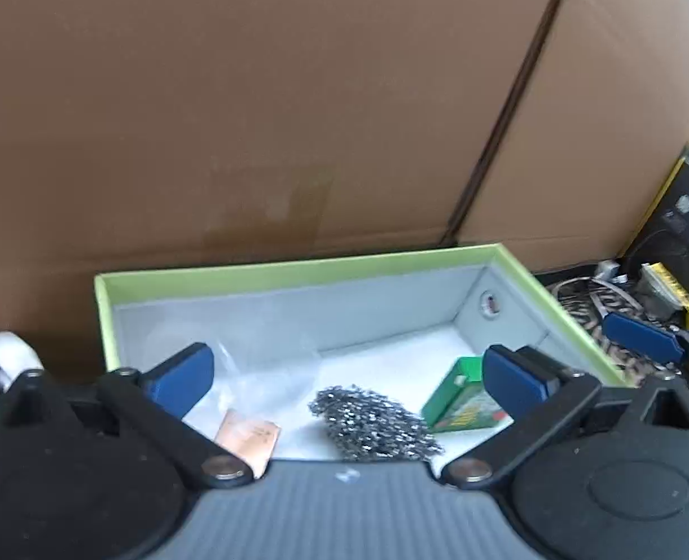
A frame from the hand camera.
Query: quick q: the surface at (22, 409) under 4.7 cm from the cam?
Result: No.
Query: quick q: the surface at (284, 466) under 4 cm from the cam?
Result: No.
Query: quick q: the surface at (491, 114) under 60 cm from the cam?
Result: Yes.
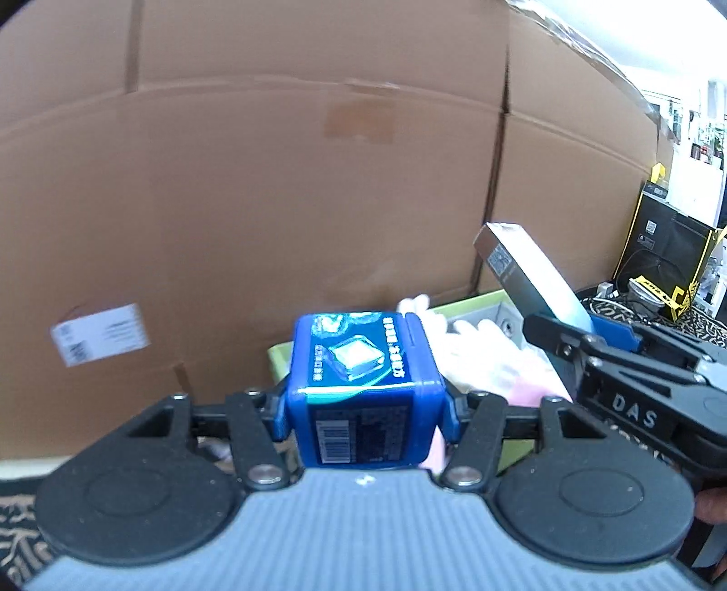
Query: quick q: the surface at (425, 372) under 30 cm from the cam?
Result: Yes.
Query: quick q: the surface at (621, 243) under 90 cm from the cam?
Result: Yes.
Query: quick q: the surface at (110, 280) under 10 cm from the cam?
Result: No.
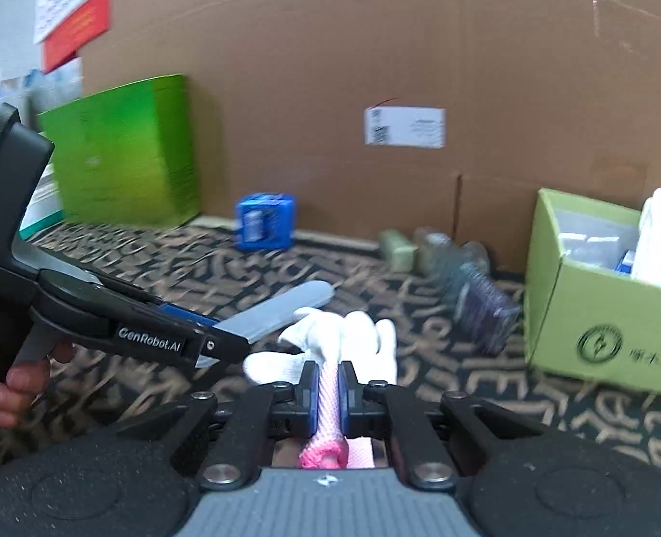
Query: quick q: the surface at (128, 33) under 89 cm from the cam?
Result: Yes.
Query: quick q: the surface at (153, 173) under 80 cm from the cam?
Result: Yes.
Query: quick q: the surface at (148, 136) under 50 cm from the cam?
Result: Yes.
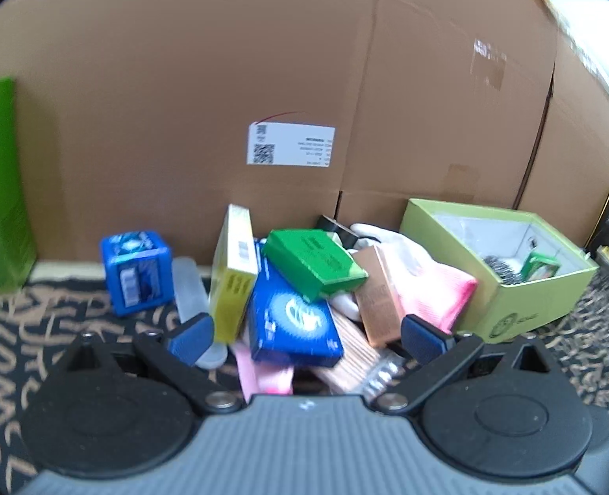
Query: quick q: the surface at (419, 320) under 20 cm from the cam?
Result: Yes.
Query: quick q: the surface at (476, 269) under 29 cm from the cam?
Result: Yes.
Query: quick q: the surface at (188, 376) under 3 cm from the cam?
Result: No.
